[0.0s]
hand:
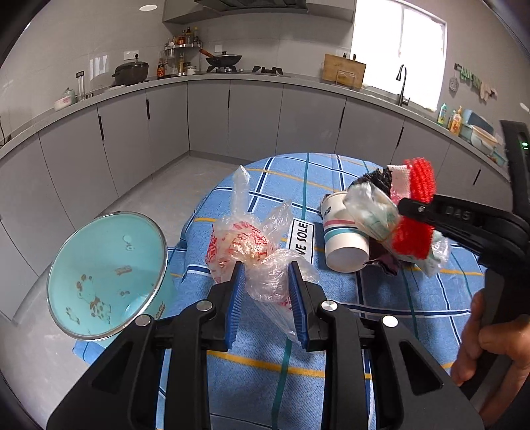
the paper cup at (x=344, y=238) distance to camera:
20.8 centimeters.
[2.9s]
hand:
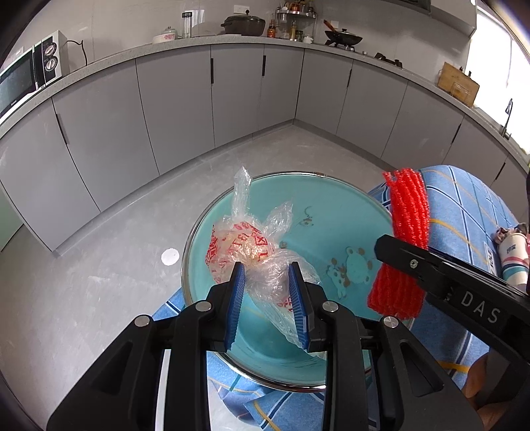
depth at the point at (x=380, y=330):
6.2 centimeters.
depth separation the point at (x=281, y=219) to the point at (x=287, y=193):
9.8 centimeters.
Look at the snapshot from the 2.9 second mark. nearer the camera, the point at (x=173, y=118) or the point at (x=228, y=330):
The point at (x=228, y=330).
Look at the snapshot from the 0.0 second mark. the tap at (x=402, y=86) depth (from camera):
118.0 centimeters.
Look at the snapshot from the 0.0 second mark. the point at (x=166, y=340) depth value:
6.3 centimeters.
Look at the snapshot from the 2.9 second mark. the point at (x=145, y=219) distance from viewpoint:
92.0 centimeters.
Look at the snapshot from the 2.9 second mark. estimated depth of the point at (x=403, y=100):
94.7 centimeters.
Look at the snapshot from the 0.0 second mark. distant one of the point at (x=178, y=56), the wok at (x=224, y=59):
The point at (x=178, y=56).
